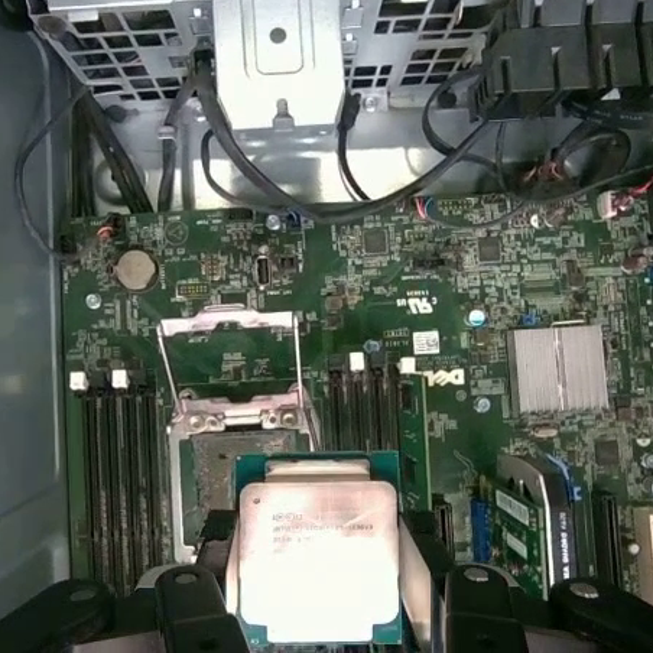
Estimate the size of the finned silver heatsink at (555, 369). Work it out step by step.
Actual size ≈ 4.6 cm
Endpoints: (512, 373), (604, 366)
Size in pixels = √((604 − 512)² + (373 − 366)²) = 92 px
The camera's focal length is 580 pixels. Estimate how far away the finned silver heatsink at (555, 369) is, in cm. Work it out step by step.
Distance from the camera = focal length × actual size / size in pixels = 580 × 4.6 / 92 = 29.0 cm
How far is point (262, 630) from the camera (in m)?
0.155
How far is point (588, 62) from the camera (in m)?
0.222
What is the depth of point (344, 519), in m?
0.149
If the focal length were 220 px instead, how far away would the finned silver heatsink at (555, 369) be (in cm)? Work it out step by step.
Distance from the camera = focal length × actual size / size in pixels = 220 × 4.6 / 92 = 11.0 cm
